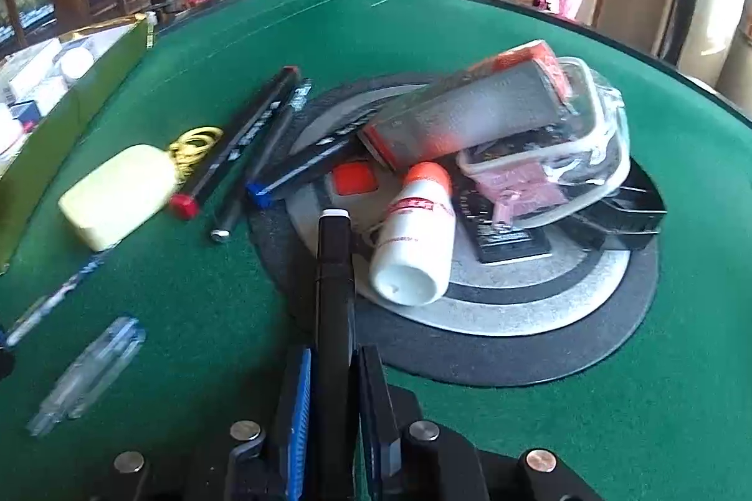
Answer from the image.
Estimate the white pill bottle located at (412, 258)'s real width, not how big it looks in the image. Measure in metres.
about 0.027 metres
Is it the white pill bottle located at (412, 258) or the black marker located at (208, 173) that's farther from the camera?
the black marker
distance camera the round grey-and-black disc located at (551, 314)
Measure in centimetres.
about 14.0 centimetres
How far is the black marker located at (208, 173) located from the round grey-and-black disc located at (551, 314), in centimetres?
about 17.3 centimetres
